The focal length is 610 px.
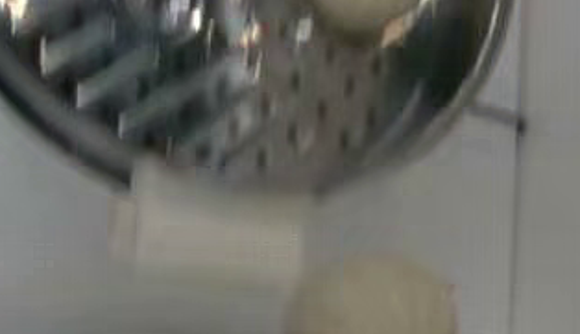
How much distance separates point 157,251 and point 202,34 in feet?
0.438

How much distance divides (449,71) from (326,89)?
0.076 metres

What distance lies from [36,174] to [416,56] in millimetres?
279

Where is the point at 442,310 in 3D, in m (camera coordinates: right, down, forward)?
(0.058, 0.054, 0.222)

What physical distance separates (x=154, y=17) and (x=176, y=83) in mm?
37

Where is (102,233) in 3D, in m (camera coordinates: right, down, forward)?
(-0.136, 0.050, 0.458)

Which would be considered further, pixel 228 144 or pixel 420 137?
pixel 228 144

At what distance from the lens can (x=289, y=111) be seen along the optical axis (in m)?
0.361

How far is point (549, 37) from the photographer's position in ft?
1.918

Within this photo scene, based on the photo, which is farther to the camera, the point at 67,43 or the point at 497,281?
the point at 497,281

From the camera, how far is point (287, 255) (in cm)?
29.6

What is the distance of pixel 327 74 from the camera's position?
1.221 feet

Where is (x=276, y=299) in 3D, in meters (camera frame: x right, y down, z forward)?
(-0.010, 0.108, 0.488)

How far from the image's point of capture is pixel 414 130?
316 mm

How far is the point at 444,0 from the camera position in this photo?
1.168 feet

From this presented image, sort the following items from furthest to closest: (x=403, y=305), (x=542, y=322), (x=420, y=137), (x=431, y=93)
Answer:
(x=542, y=322)
(x=431, y=93)
(x=420, y=137)
(x=403, y=305)

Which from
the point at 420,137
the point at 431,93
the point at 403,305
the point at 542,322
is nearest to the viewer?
the point at 403,305

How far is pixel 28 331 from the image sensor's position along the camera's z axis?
0.431 metres

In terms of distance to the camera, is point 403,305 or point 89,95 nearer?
point 403,305

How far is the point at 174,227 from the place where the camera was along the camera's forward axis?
0.908ft

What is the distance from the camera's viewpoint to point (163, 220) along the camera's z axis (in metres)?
0.275

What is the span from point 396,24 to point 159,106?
0.145 m
